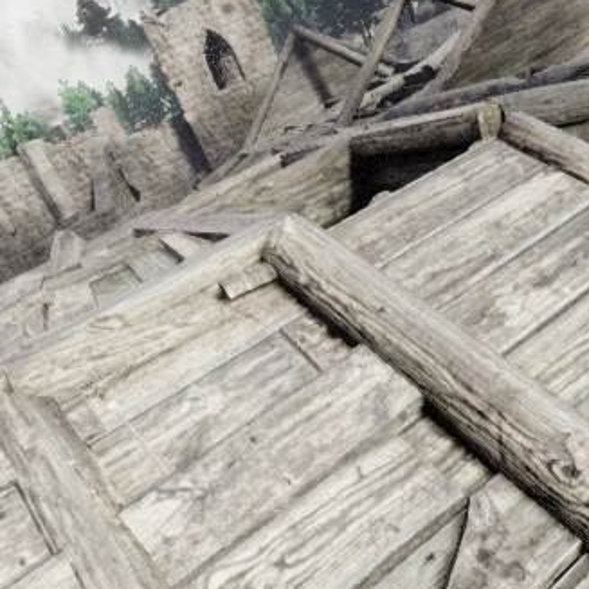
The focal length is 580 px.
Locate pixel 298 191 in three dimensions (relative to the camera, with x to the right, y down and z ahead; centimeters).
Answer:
(9, -117, 721)

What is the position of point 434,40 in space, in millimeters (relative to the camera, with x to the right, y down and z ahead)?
(10558, -18133, 44250)

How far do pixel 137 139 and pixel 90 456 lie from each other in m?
35.0

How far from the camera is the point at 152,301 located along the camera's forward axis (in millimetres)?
4131

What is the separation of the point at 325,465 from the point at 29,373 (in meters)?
1.96

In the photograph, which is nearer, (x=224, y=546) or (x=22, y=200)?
(x=224, y=546)

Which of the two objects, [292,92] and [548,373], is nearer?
[548,373]

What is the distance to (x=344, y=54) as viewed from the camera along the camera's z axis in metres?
26.4

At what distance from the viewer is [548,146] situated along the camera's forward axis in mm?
4893

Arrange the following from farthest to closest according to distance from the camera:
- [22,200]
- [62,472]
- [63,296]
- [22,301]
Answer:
[22,200], [63,296], [22,301], [62,472]

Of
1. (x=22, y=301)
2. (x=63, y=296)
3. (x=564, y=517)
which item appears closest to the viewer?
(x=564, y=517)

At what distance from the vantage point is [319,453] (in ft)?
10.3

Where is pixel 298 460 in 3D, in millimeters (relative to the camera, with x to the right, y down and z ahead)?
(27, 932, 3137)

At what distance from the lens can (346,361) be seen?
3.55 meters

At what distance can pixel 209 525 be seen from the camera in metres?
2.98

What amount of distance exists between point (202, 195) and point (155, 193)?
95.9ft

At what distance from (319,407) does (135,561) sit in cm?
126

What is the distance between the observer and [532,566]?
2.51m

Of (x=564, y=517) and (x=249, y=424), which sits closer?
(x=564, y=517)

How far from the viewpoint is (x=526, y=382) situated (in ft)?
9.75

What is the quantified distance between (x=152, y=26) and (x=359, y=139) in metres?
30.0

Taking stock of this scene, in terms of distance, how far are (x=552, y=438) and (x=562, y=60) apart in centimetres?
1596

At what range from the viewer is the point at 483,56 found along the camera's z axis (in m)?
14.9
